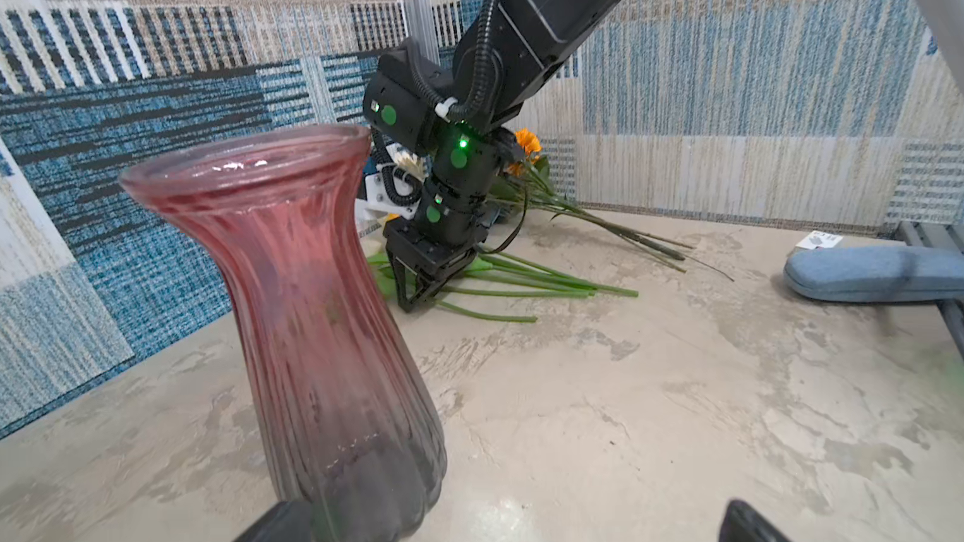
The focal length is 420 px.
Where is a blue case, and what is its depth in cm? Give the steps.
Location: (868, 273)
Endpoints: (887, 246), (887, 302)
Span in pixels = 302 - 246 = 56 px
Physical span: about 5.5 cm
Depth = focal length * physical span / span in pixels = 420 * 5.5 / 56 = 41.2 cm
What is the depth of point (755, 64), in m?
0.550
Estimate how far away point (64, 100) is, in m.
0.410
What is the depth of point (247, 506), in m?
0.290
